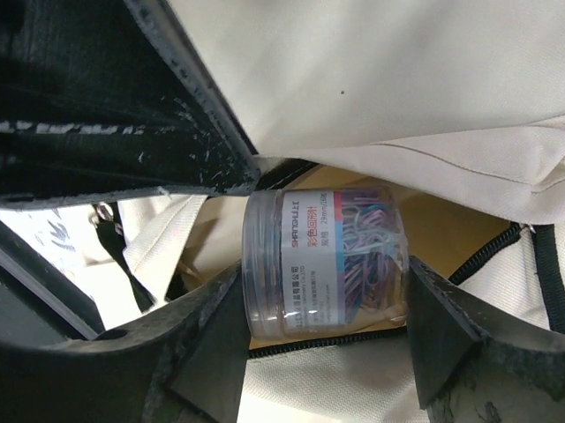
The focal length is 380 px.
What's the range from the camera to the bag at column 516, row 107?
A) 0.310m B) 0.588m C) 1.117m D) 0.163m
D
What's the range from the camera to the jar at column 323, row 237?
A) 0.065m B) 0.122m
B
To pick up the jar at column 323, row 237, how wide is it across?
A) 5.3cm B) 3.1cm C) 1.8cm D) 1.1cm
A
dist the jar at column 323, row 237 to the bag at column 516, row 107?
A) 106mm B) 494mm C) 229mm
A
